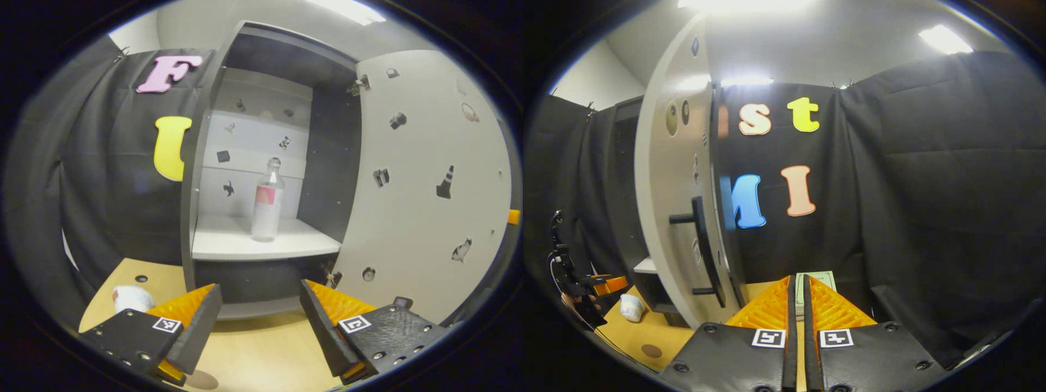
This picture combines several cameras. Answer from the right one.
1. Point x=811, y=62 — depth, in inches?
41.7 in.
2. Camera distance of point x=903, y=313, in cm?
60.1 cm.
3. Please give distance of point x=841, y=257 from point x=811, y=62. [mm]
1562 mm.
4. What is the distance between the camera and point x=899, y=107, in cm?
75.1 cm.
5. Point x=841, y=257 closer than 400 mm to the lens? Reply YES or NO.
NO.
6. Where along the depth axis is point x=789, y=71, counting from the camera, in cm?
104.5 cm.
